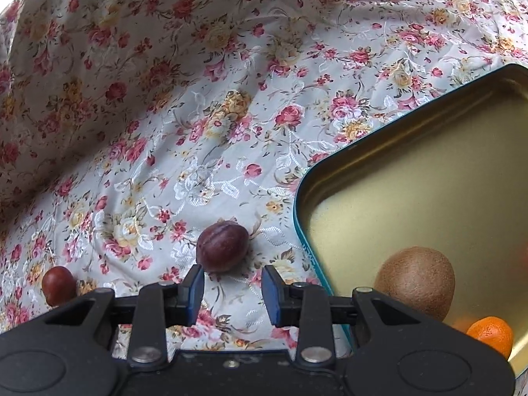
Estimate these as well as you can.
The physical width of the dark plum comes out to 3.6 centimeters.
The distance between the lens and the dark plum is 18.8 centimeters.
